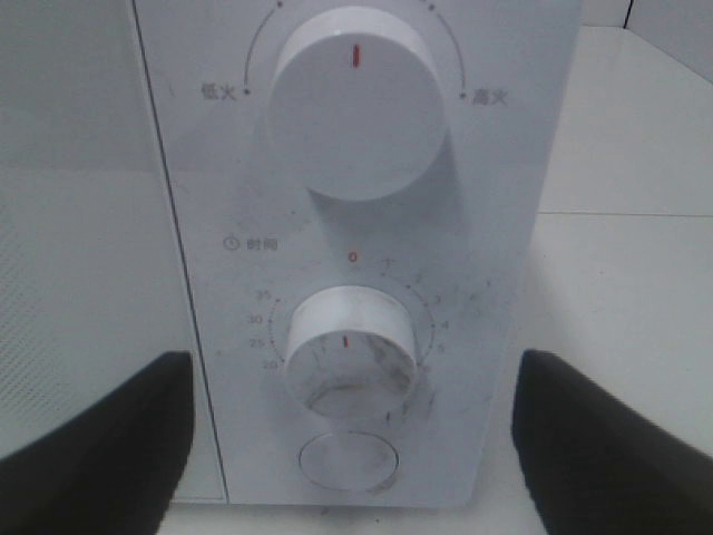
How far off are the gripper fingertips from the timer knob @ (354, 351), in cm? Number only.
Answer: 3
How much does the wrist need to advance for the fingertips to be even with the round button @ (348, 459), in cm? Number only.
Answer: 6
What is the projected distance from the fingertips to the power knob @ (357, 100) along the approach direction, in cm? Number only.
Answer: 1
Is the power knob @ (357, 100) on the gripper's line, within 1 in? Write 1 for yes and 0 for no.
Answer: 0
